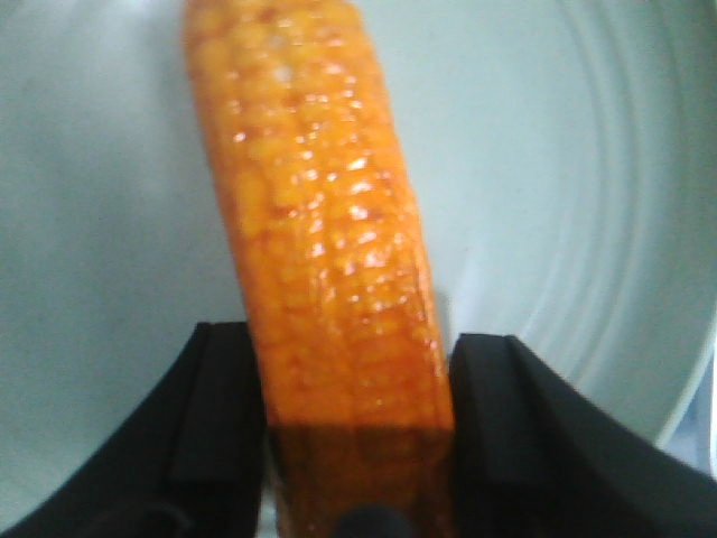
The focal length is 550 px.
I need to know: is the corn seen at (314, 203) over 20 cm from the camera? no
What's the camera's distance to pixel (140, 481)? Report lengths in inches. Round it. about 3 in
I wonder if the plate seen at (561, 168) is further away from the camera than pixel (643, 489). yes
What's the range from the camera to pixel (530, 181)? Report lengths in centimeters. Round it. about 14 cm
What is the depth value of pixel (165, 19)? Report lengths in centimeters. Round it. about 12 cm
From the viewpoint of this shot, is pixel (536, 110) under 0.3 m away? yes
